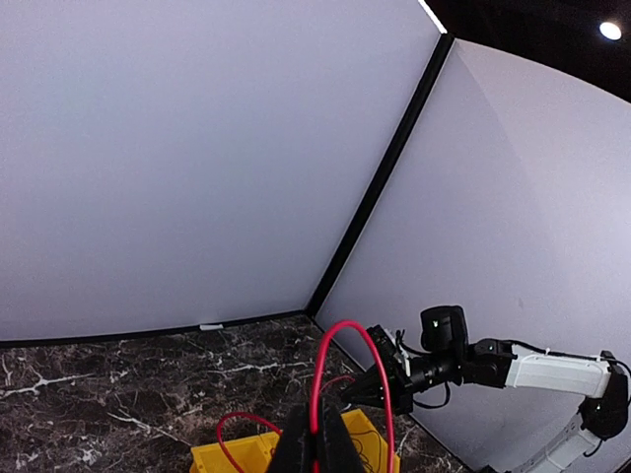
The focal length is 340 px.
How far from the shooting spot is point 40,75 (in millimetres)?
327

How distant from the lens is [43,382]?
0.427 meters

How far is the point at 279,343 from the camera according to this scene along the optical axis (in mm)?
851

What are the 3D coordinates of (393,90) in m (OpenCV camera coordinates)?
(0.226, -0.385, 0.809)

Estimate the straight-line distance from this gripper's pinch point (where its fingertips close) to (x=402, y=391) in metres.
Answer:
0.426

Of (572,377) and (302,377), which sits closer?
(572,377)

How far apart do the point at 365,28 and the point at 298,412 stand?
0.762 metres

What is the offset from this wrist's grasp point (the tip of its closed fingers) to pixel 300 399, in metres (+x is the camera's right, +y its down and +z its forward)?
(-0.018, 0.307, 0.604)

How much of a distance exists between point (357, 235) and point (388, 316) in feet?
0.848

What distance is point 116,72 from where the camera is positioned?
0.403 metres

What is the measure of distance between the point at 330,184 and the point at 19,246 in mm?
705

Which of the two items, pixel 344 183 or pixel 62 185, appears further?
pixel 344 183

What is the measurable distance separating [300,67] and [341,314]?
0.737 meters

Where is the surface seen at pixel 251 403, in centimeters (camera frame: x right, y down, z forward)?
(-11.3, 33.8, 62.9)

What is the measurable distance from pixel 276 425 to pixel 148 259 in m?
0.415

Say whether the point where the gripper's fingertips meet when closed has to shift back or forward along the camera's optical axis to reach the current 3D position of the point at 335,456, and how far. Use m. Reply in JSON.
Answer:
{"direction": "back", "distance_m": 0.028}

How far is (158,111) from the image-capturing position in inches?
18.97

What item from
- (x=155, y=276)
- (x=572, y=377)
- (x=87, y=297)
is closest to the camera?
(x=572, y=377)

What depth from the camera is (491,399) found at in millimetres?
700

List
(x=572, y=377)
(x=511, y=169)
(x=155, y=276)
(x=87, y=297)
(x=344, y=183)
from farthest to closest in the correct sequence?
1. (x=344, y=183)
2. (x=511, y=169)
3. (x=155, y=276)
4. (x=87, y=297)
5. (x=572, y=377)

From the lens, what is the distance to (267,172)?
2.304ft

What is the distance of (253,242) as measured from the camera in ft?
2.571

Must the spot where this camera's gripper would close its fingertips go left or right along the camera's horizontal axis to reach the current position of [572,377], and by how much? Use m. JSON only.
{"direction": "right", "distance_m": 0.400}

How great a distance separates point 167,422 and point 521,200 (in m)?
0.875

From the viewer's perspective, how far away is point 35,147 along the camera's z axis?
0.373 m

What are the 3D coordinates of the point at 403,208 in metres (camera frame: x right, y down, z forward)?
(0.267, -0.081, 0.912)

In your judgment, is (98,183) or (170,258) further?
(170,258)
